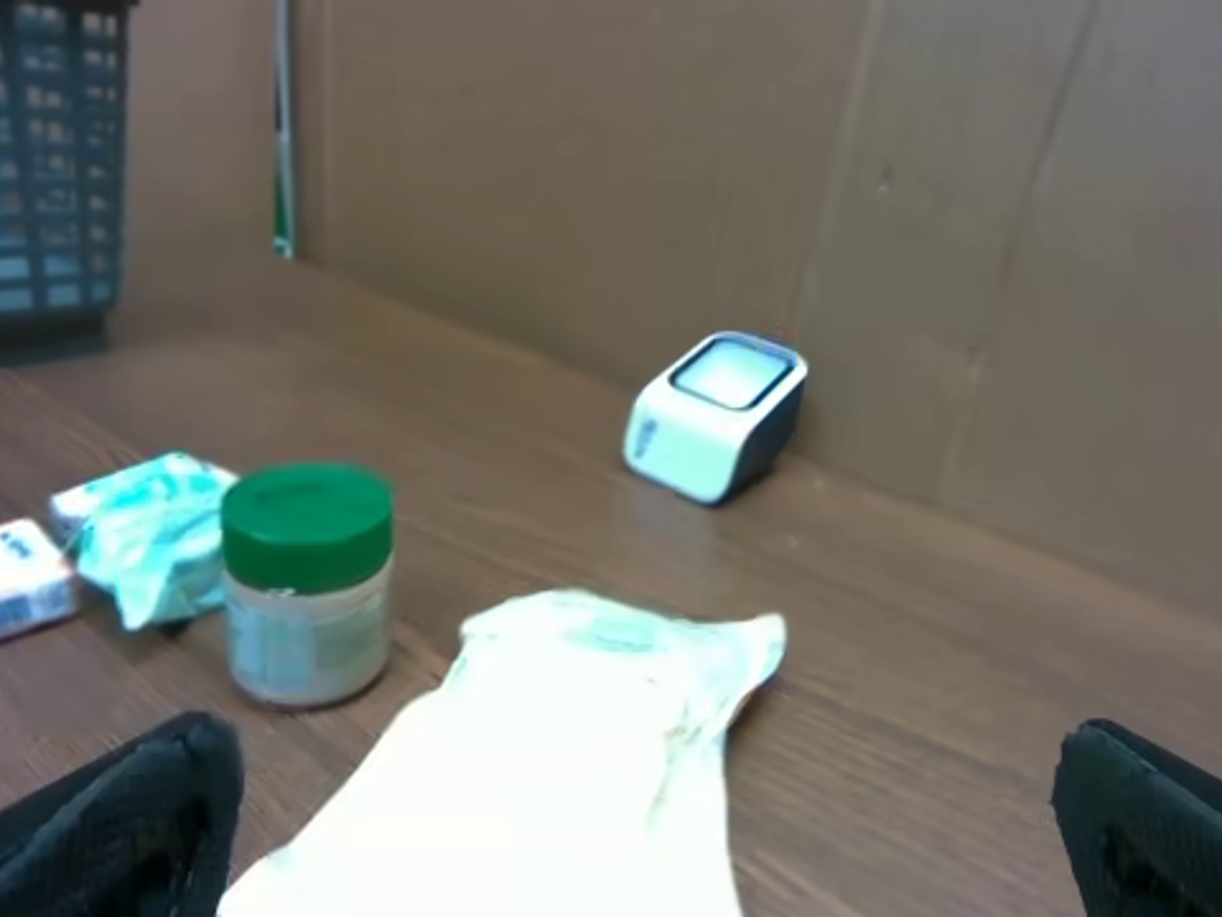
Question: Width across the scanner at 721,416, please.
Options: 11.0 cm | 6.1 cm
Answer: 11.0 cm

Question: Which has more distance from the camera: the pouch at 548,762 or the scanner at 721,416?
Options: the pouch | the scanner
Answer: the scanner

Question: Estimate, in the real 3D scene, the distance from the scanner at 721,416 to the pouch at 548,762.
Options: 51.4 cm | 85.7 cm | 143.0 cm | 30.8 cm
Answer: 30.8 cm

